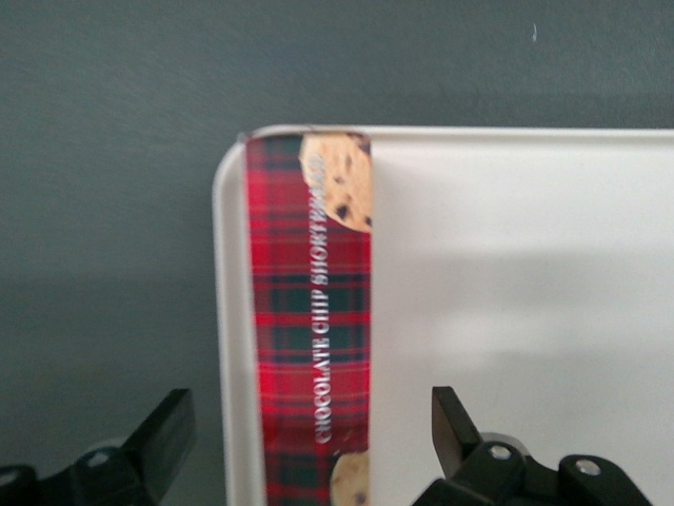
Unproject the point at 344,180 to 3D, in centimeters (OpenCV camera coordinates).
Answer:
(0.1, -2.3, 12.3)

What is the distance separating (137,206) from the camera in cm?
20.4

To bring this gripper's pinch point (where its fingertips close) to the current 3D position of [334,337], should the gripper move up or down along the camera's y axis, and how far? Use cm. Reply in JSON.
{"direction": "up", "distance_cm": 2.7}

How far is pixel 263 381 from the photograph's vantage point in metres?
0.131

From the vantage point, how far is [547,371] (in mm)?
220

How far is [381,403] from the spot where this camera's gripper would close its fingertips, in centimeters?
7.1

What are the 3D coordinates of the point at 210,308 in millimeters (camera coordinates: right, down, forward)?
(-68, 26, 213)

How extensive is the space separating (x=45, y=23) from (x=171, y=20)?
2.28 inches

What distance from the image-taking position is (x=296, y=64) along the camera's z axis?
0.195 metres

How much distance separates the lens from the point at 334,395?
132 mm

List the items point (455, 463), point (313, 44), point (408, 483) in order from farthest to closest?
point (408, 483) → point (313, 44) → point (455, 463)

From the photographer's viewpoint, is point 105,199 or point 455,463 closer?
point 455,463

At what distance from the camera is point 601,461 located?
0.095 meters

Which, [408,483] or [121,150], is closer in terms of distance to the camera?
[121,150]

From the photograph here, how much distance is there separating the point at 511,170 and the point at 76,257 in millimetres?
225

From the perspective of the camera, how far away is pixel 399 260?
0.684 feet

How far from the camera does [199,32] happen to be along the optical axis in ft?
0.631

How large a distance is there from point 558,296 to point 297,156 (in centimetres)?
16.6

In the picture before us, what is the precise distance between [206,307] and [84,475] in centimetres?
11.9

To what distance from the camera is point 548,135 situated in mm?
201

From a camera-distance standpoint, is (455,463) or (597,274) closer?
(455,463)

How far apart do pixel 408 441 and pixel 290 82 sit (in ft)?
0.647

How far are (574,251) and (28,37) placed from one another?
0.938 ft

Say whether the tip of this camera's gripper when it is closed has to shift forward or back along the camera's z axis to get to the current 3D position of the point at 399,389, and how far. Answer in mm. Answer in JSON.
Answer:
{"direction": "forward", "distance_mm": 56}

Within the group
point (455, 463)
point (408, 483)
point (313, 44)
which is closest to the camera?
point (455, 463)

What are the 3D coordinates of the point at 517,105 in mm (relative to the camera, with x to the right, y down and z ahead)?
(87, -75, 200)

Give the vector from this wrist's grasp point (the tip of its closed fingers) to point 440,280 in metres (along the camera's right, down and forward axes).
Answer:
(0.064, -0.041, 0.047)
